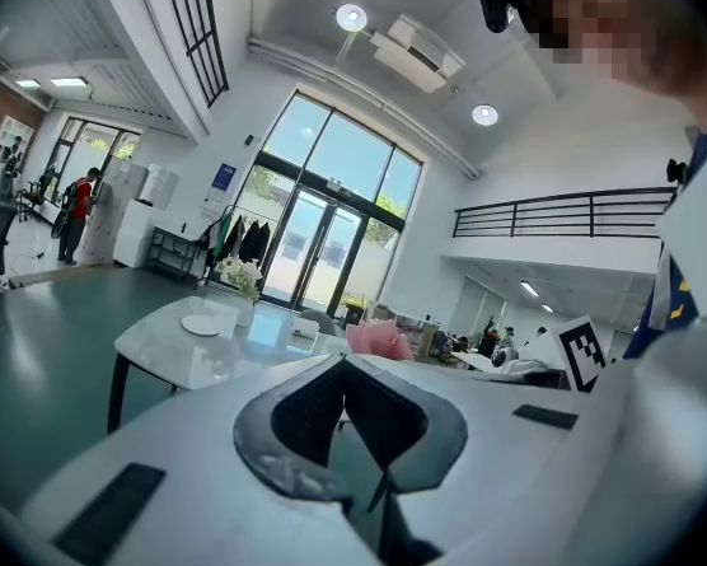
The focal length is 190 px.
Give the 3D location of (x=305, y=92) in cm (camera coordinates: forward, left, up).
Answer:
(281.5, 95.6, 398.5)

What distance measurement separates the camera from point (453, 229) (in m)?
4.386

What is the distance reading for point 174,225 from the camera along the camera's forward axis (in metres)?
2.329

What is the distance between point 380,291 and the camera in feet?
13.740

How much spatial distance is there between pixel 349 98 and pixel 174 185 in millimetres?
3800

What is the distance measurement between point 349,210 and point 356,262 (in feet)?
3.564

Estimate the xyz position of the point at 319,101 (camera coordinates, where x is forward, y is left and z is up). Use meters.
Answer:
(3.019, 0.676, 3.880)

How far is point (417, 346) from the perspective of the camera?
12.699 feet

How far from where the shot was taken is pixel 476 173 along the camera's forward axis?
3.863 m

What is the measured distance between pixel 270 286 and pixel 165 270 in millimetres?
1887

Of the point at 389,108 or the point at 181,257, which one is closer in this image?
the point at 181,257

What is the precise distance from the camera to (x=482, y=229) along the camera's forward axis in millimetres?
3642

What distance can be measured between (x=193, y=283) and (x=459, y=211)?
5786 millimetres

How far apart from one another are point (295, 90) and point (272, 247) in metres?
3.411

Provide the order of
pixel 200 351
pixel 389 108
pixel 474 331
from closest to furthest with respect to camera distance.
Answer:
pixel 200 351
pixel 389 108
pixel 474 331

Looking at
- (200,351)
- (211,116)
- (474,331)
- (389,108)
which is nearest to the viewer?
(200,351)

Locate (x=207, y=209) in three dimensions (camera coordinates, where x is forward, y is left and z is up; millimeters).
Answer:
(2521, 2399, 1172)

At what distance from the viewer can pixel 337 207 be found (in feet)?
11.910

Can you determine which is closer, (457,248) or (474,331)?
(457,248)

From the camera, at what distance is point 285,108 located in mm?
2840

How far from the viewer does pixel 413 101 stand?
10.531 ft

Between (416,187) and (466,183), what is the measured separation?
1477 mm

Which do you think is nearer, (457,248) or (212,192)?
(212,192)
